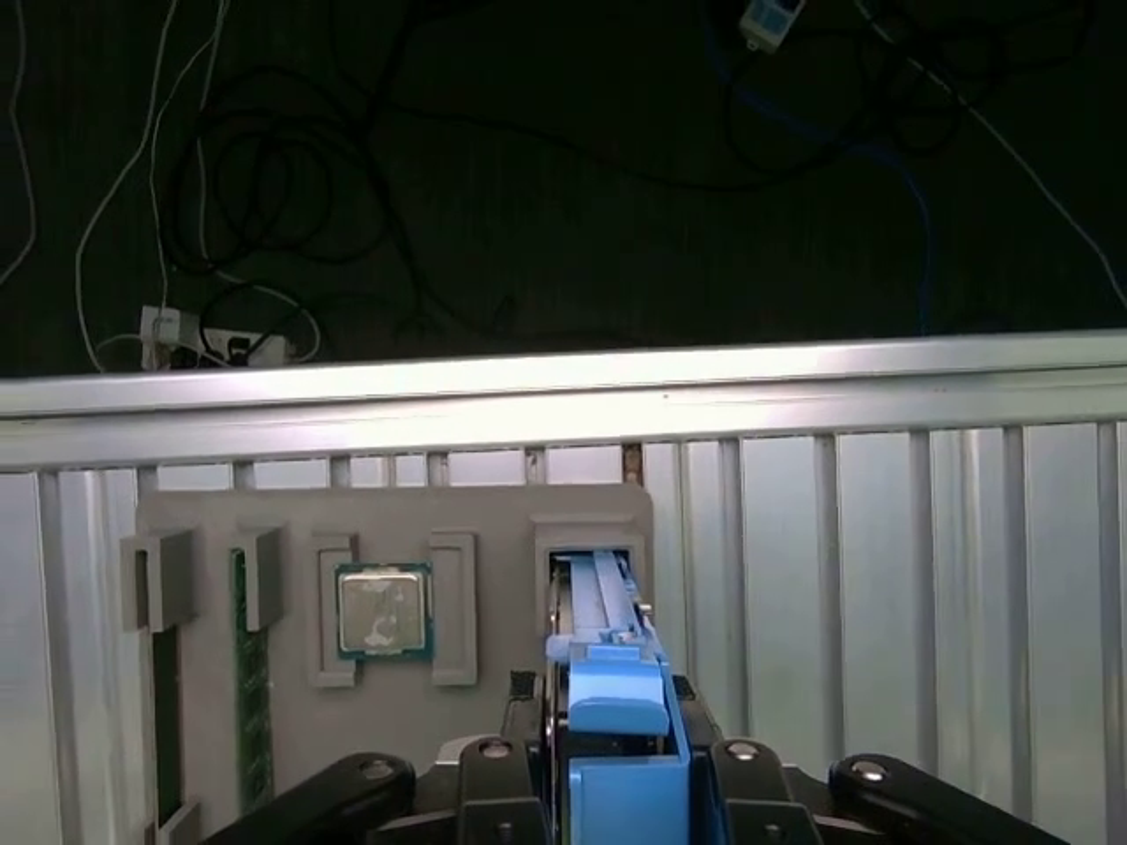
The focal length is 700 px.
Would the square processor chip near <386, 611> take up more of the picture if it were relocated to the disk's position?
yes
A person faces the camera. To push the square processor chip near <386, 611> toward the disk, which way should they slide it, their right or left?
left
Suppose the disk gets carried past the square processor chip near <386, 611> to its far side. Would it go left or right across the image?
left
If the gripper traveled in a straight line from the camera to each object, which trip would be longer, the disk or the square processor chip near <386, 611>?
the square processor chip
